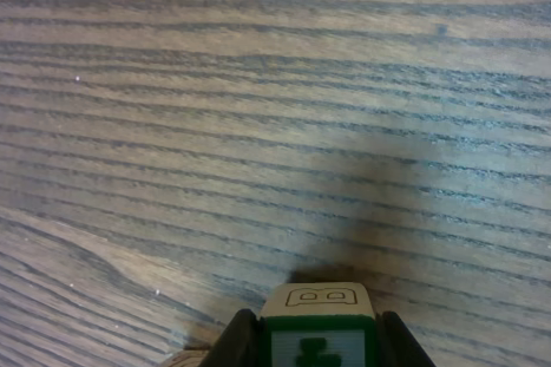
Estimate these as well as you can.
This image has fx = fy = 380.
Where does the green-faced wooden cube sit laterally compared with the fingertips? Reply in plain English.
0.2cm to the left, more or less.
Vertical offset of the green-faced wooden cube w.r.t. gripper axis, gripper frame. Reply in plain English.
Roughly 0.9cm up.
